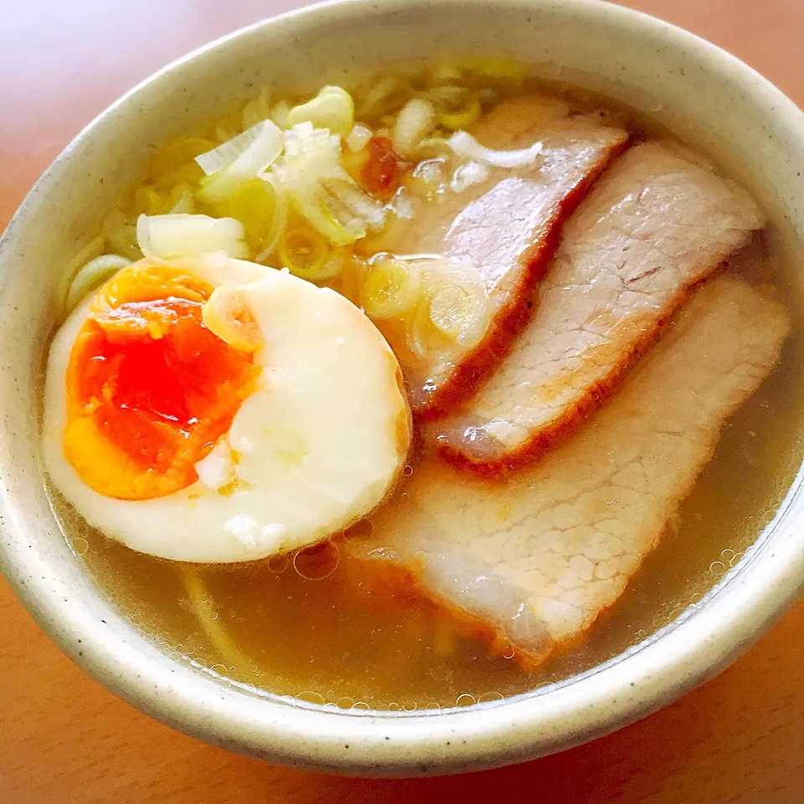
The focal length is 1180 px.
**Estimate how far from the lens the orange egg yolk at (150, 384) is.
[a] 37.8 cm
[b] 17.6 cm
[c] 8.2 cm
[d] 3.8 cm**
[b] 17.6 cm

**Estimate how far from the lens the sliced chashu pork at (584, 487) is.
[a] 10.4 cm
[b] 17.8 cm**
[b] 17.8 cm

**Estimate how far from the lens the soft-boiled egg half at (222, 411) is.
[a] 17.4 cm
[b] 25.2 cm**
[a] 17.4 cm

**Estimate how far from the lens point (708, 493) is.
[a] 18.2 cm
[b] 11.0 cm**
[a] 18.2 cm

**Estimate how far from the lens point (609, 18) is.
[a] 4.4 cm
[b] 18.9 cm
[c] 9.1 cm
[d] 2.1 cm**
[b] 18.9 cm

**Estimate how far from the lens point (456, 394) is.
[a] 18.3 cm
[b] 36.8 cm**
[a] 18.3 cm

